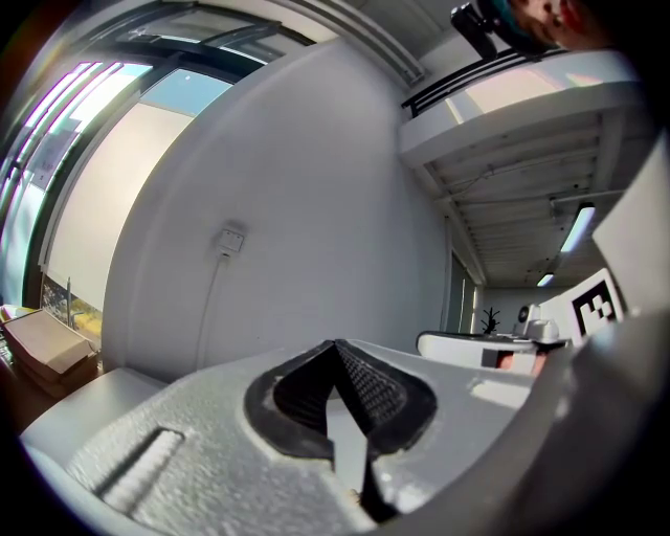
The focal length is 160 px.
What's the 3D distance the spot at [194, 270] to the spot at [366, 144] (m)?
1.184m.
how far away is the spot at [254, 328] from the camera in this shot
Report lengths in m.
0.498m.
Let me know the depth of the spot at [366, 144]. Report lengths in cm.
91.3cm.
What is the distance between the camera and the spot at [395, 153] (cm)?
112.2cm.
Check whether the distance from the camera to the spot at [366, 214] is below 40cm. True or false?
False.
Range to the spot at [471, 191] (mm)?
1426mm.
